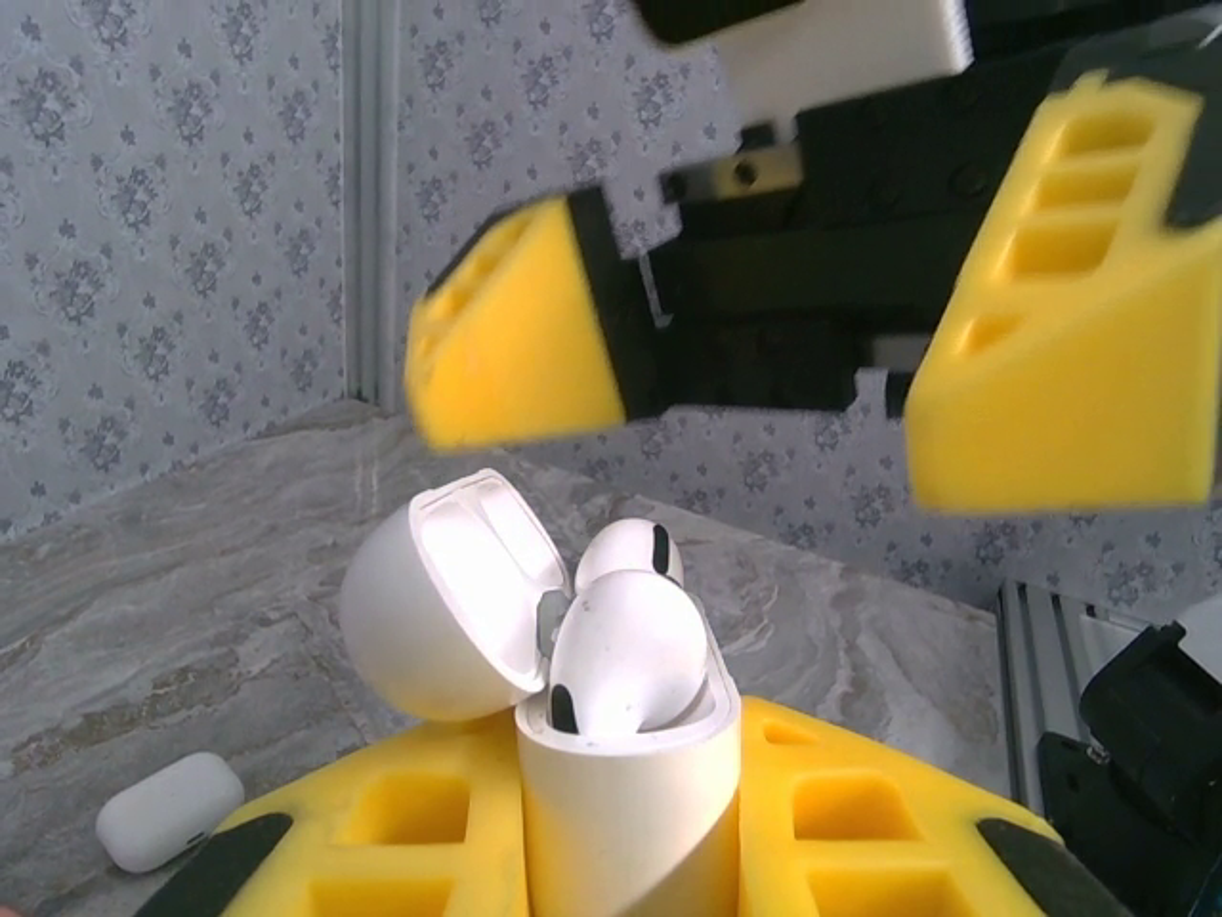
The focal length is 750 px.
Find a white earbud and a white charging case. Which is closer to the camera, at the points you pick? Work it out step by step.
White earbud: at (631, 658), depth ≈ 7.0 cm
White charging case: at (176, 807), depth ≈ 36.4 cm
Depths: 7.0 < 36.4
Answer: white earbud
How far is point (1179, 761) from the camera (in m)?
0.332
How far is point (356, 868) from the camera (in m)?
0.061
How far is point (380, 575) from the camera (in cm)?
7.4
